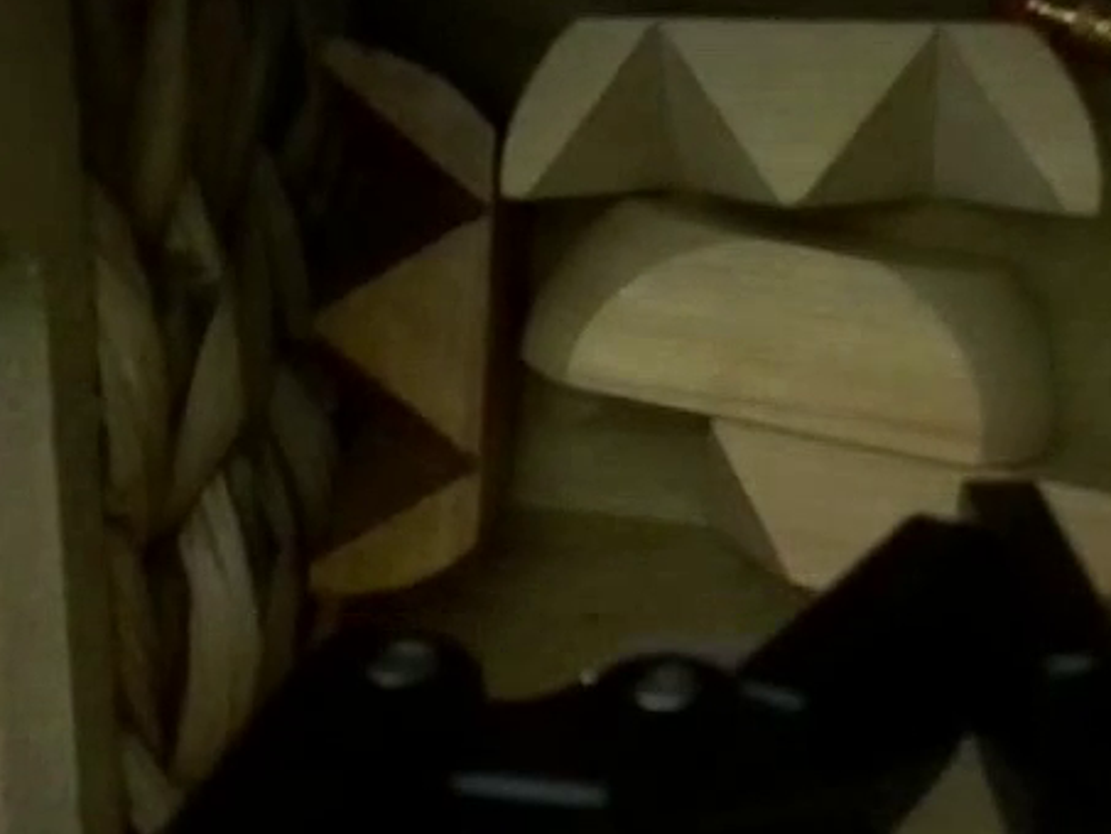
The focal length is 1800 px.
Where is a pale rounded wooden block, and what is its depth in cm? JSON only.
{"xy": [830, 342], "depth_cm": 22.7}
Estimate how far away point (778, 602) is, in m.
0.262
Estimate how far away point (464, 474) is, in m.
0.242
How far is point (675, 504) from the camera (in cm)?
26.2
